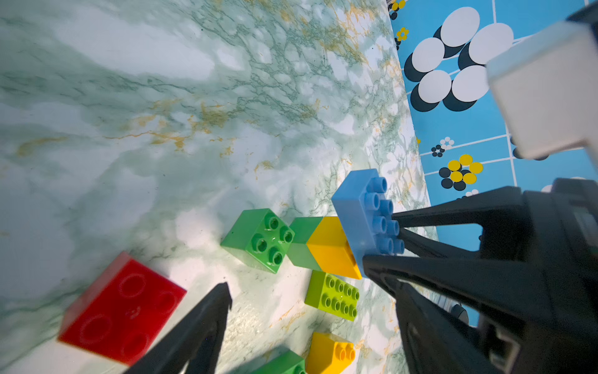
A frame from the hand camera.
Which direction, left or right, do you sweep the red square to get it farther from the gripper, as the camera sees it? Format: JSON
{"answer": "left"}
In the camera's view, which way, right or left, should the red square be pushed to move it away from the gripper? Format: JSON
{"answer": "left"}
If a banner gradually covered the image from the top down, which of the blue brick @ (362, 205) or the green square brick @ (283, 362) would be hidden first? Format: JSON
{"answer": "the blue brick"}
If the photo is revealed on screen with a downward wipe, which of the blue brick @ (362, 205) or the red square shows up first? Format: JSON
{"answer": "the blue brick"}
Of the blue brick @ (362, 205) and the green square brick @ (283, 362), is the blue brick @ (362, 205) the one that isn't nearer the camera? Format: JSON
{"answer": "no"}
